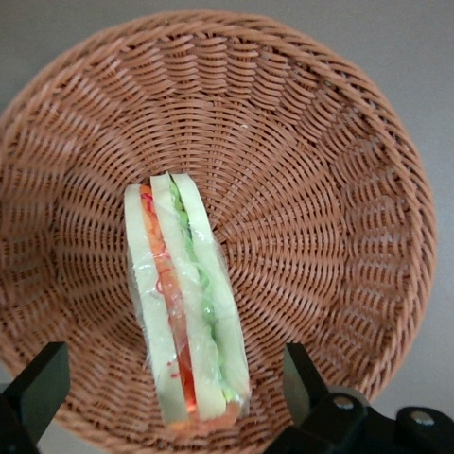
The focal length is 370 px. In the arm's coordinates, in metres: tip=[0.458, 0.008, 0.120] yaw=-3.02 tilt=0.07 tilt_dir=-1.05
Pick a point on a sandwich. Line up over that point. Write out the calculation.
Sandwich: pixel (184, 312)
Spot straight below the gripper: (182, 333)
Gap right in the image ≈ 0.001 m
Gap up in the image ≈ 0.008 m
Image right, in the arm's axes = (cos(yaw), sin(yaw)) = (cos(-3.02), sin(-3.02)) = (-0.993, -0.121)
Image up, in the arm's axes = (-sin(yaw), cos(yaw)) = (0.121, -0.993)
Move = gap right × image right + gap up × image up = 0.001 × (-0.993, -0.121) + 0.008 × (0.121, -0.993) = (0.000, -0.008) m
Target = tip + move = (0.458, 0.008) + (0.000, -0.008) = (0.458, 0.000) m
Distance to move = √(0.000² + (-0.008)²) = 0.008 m
Lined up already (within 0.02 m)? 0.008 < 0.02, so yes
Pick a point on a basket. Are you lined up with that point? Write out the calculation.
Basket: pixel (326, 189)
Spot straight below the gripper: (182, 333)
Gap right in the image ≈ 0.095 m
Gap up in the image ≈ 0.071 m
Image right, in the arm's axes = (cos(yaw), sin(yaw)) = (cos(-3.02), sin(-3.02)) = (-0.993, -0.121)
Image up, in the arm's axes = (-sin(yaw), cos(yaw)) = (0.121, -0.993)
Move = gap right × image right + gap up × image up = 0.095 × (-0.993, -0.121) + 0.071 × (0.121, -0.993) = (-0.086, -0.082) m
Target = tip + move = (0.458, 0.008) + (-0.086, -0.082) = (0.372, -0.074) m
Distance to move = √((-0.086)² + (-0.082)²) = 0.119 m
Lined up (within 0.02 m)? 0.119 ≥ 0.02, so no
